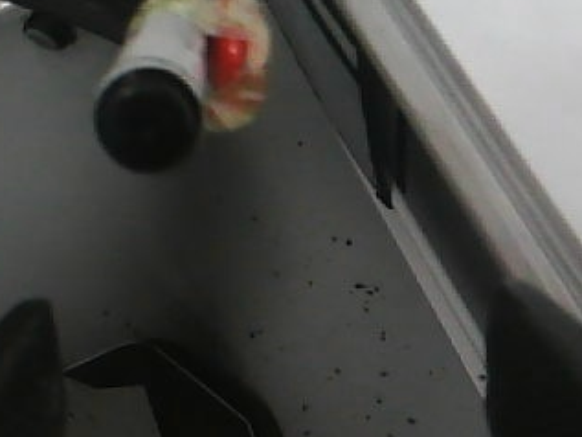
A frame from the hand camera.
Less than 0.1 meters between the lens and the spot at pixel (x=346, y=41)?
No.
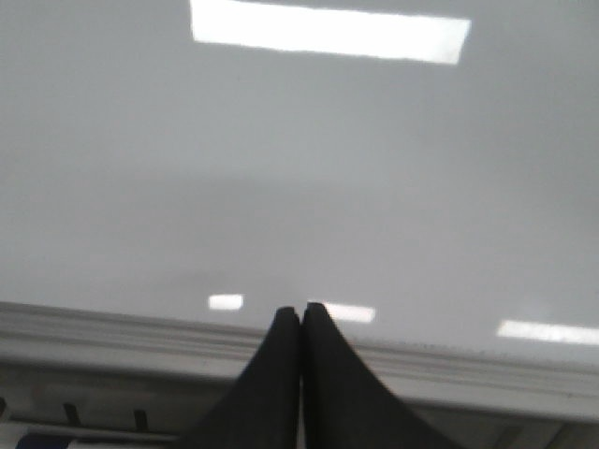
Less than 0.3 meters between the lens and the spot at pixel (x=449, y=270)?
Yes.
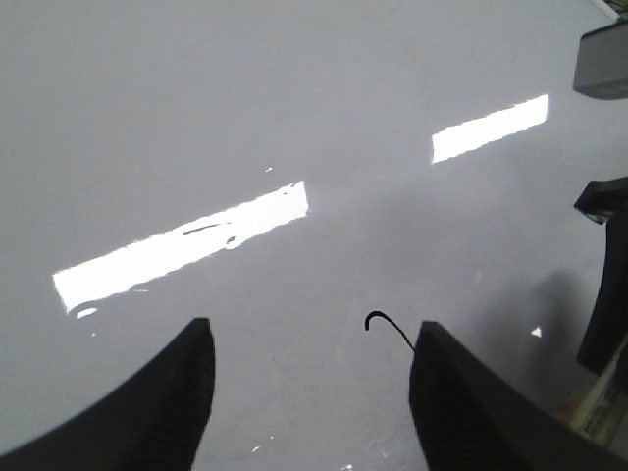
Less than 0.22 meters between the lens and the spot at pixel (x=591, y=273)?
No.
